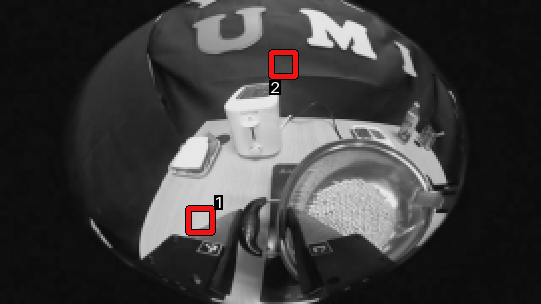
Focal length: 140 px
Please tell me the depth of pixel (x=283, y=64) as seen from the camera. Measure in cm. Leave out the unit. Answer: 39.0
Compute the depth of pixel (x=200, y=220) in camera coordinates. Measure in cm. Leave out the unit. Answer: 21.7
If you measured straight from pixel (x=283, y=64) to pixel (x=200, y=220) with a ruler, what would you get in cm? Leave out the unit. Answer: 58.3
